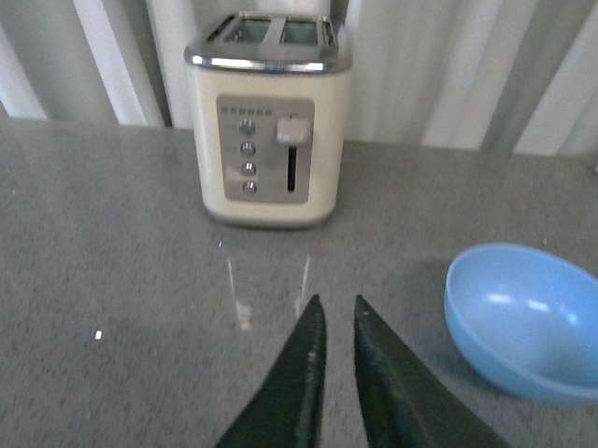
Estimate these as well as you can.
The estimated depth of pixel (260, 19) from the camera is 49.3 centimeters.
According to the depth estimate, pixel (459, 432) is 5.8 centimeters from the camera.
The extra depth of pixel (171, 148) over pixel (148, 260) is 22.0 centimeters.
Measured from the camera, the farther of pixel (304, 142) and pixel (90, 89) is pixel (90, 89).
